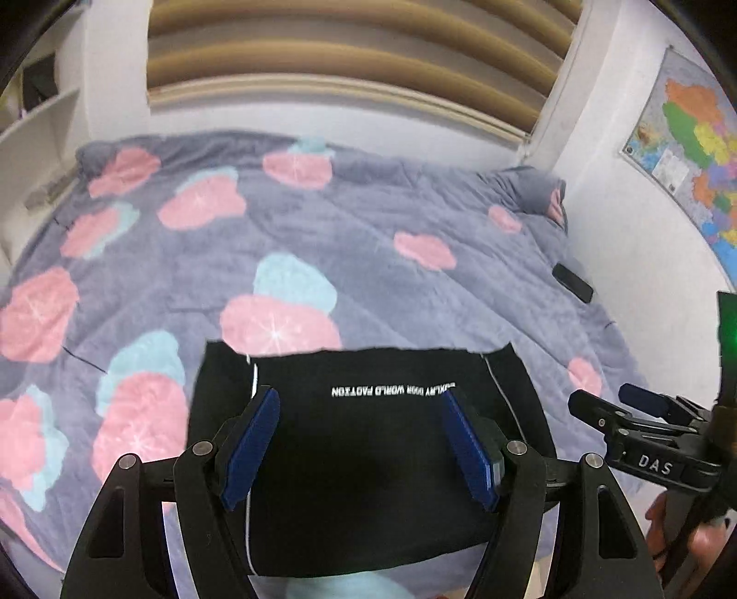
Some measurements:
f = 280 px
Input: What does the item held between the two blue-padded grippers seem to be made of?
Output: Soft black fabric
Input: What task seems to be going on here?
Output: Someone seems to be using hand-held grippers to handle or fold a piece of clothing.
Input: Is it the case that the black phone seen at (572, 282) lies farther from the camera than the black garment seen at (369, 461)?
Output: yes
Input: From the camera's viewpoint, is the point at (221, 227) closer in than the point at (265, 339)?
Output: no
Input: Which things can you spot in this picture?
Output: Bed, flowered bedding, black garment, small dark device, window blind, colorful map, shelves, grippers, a hand
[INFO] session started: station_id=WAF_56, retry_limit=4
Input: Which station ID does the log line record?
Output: The log line records the station ID as WAF_56.
